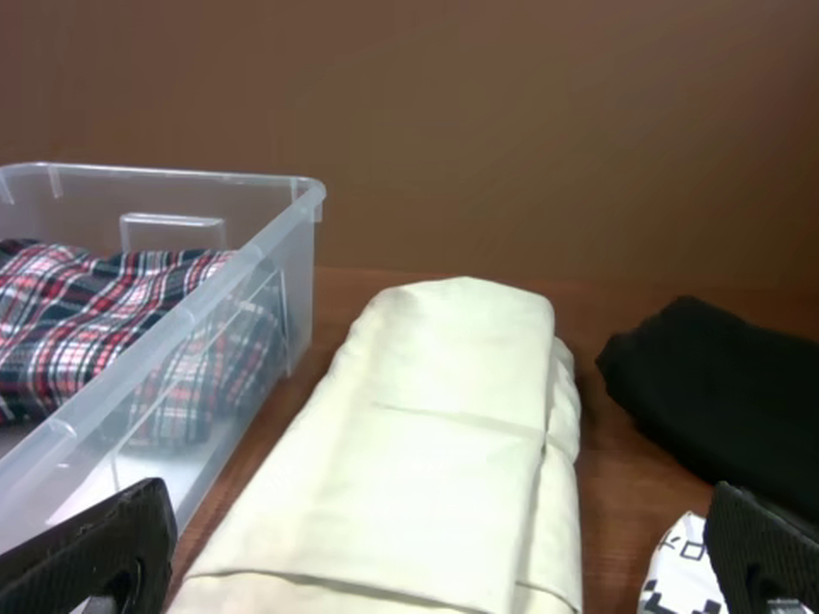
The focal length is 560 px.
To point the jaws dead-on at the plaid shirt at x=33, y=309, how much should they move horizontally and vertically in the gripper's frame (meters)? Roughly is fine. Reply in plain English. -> The in-plane displacement from the gripper axis to the plaid shirt at x=33, y=309 amounts to 0.30 m to the left and 0.09 m down.
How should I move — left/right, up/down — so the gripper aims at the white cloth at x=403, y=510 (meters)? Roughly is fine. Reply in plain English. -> Roughly 0.03 m to the left and 0.13 m down.
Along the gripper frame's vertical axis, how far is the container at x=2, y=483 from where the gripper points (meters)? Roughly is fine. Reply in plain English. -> The up/down move of the end effector in its own frame that lines it up with the container at x=2, y=483 is 0.04 m down.
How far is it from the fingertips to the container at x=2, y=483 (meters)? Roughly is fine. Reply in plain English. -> About 0.14 m straight-line.
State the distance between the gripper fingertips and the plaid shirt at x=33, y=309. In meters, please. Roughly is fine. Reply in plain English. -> Close to 0.42 m.
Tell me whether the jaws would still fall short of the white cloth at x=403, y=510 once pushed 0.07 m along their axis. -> yes
